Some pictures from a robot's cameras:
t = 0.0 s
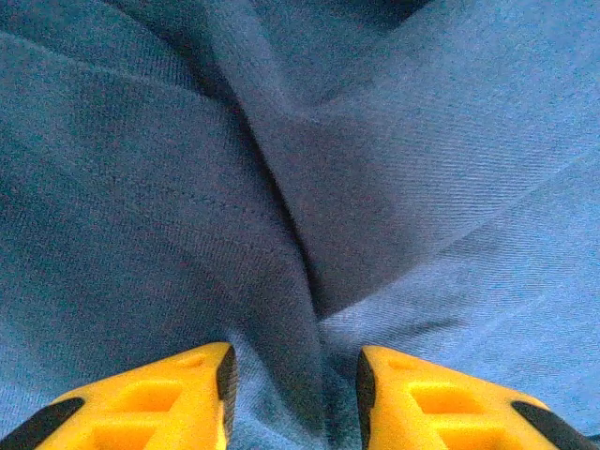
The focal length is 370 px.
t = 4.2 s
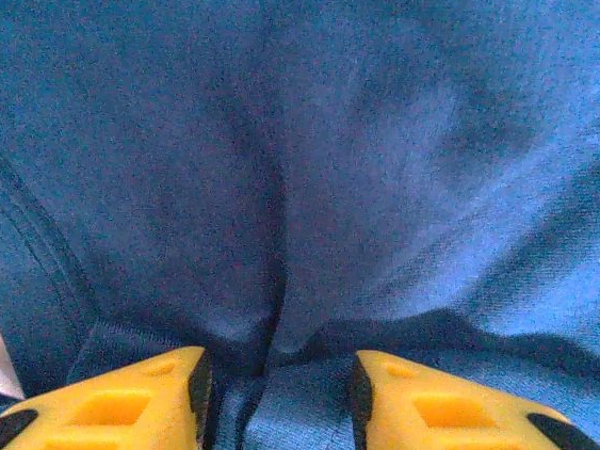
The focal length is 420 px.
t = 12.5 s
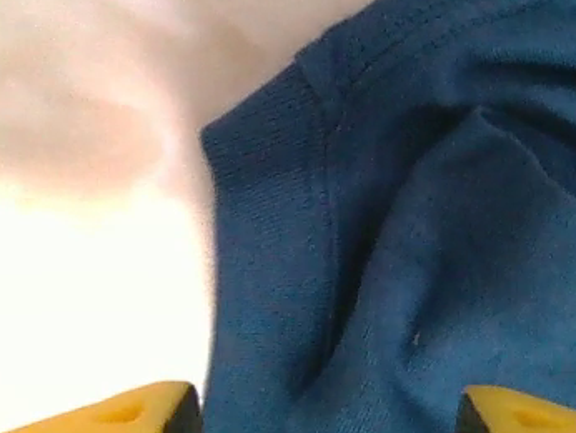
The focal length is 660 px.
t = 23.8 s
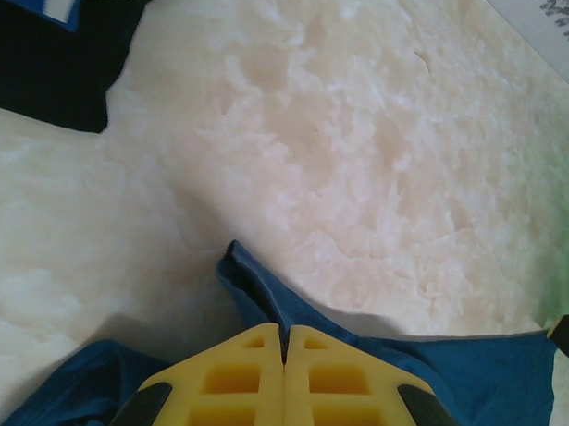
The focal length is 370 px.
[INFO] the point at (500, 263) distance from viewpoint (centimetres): 43
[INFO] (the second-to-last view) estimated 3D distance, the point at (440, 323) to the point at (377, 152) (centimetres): 3
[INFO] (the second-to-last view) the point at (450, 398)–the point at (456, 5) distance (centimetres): 8
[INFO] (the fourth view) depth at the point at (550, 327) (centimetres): 45
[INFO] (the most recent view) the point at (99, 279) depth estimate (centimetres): 20
